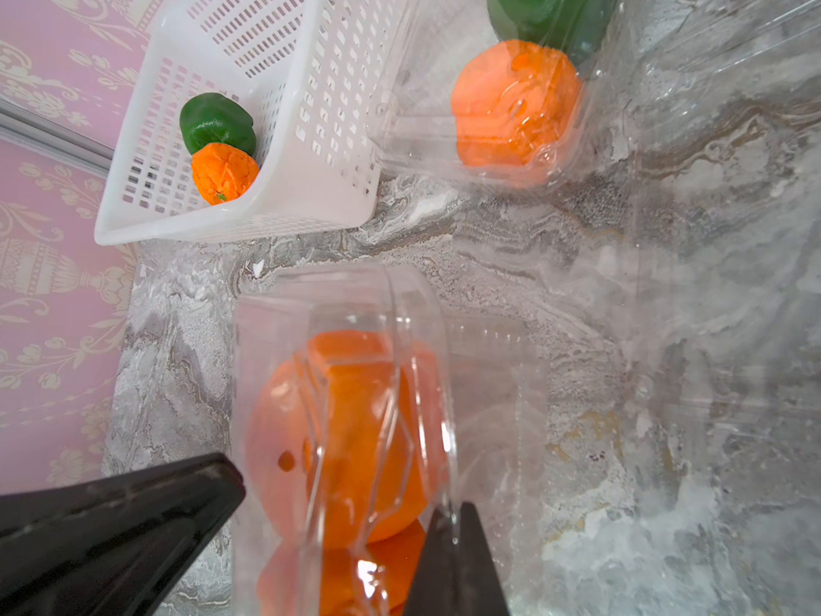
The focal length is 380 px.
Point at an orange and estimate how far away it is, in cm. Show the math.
Position in the image: (517, 89)
Edges: (450, 103), (577, 101)
Size in the image = √((577 - 450)² + (103 - 101)²) = 127 px
Physical size ≈ 6.4 cm
Distance from the camera = focal length · physical size / size in the image = 380 · 6.4 / 127 = 19.1 cm
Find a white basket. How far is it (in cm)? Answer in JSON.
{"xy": [257, 52], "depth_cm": 43.5}
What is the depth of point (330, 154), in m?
0.243
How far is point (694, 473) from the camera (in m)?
0.158
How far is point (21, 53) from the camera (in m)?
0.515
